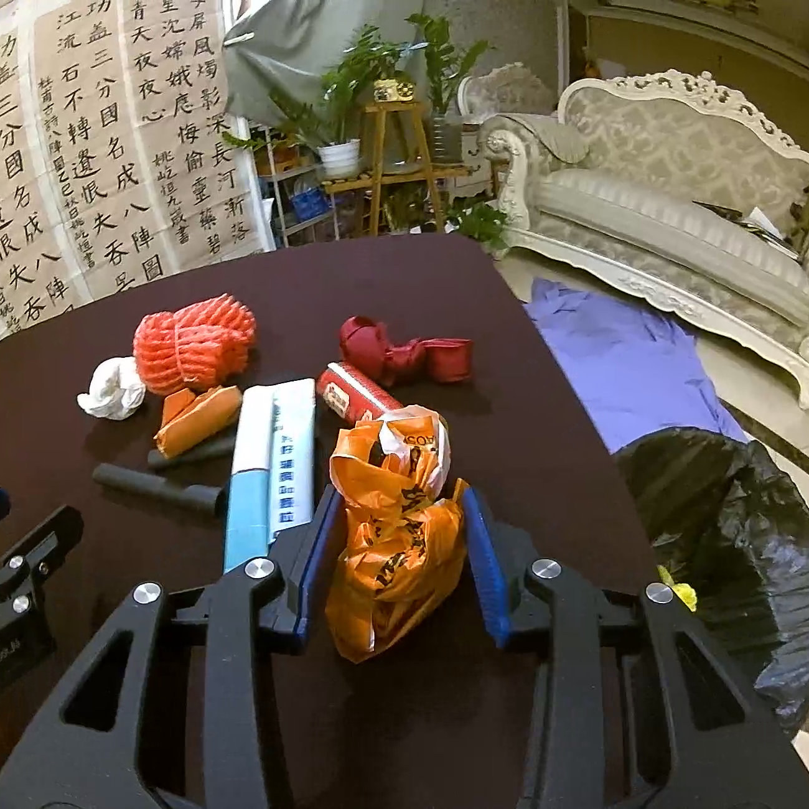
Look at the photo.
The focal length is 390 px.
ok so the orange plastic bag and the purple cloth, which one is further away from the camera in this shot purple cloth
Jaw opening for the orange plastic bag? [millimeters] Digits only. 31
